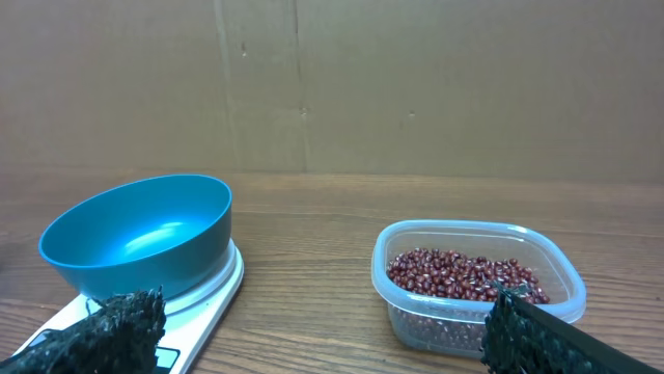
the white scale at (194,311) alignment move from the gripper axis: Left: 12.7 cm / down: 16.6 cm.
jaw tip to the blue bowl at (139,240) distance: 36.2 cm.
gripper advance to level with the white scale: 16.4 cm.
